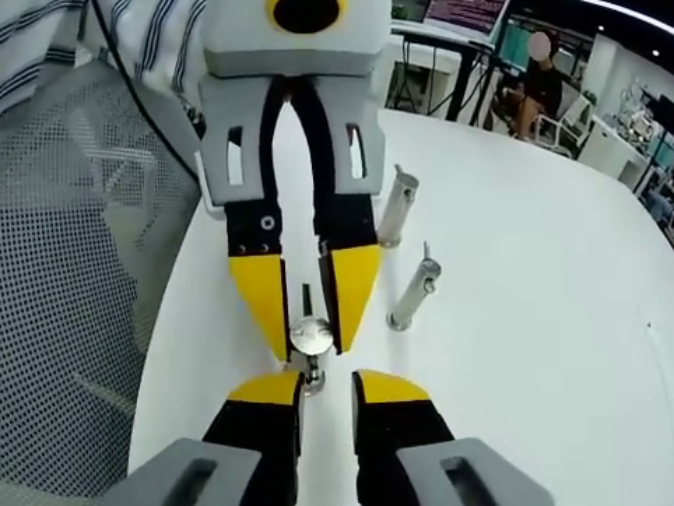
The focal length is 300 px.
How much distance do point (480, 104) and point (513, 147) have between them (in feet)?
4.586

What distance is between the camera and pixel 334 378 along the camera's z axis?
17.5 cm

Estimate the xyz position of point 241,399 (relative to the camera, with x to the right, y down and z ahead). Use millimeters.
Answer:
(-31, 49, 86)

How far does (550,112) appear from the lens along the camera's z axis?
1.651m

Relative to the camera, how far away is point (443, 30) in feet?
1.700

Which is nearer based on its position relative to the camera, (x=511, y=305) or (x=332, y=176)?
(x=332, y=176)

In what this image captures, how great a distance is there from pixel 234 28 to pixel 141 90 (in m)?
0.197

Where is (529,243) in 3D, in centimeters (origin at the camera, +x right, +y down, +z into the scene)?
(22.8, -0.8, 29.8)

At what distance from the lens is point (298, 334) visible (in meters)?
0.122

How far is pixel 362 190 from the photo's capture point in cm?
12.3

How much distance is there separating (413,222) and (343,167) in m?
0.182

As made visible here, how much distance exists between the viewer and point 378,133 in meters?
0.126

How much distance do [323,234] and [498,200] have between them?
1.060 feet

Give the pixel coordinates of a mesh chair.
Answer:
[28,291]

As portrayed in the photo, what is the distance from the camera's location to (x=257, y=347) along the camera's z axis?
0.594 ft

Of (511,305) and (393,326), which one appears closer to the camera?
(393,326)

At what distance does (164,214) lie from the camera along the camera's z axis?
23.9 centimetres

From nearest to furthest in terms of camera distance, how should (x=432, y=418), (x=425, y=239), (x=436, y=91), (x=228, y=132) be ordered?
(x=432, y=418) → (x=228, y=132) → (x=425, y=239) → (x=436, y=91)
